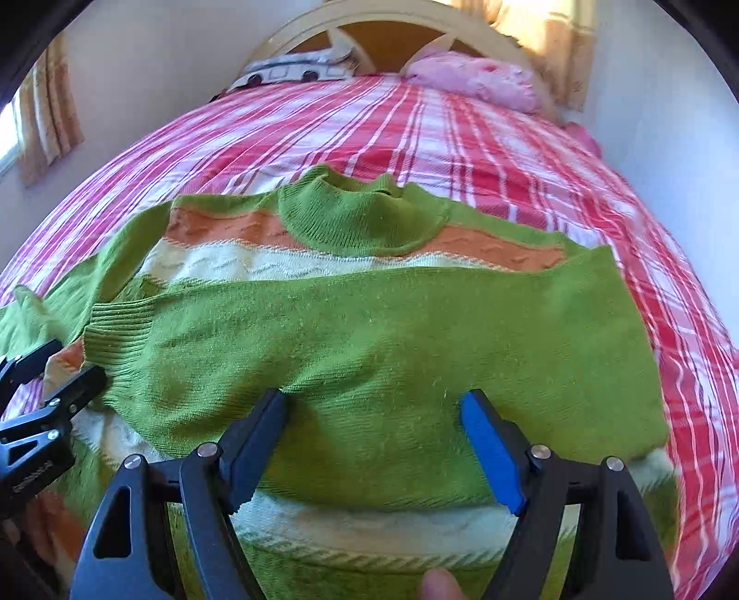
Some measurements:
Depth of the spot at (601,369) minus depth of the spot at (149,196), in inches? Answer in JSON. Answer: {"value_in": -5.3}
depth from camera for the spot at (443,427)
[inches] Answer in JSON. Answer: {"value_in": 4.1}
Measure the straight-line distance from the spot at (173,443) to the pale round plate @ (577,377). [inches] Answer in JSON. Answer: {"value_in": null}
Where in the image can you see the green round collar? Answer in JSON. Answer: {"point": [360, 216]}
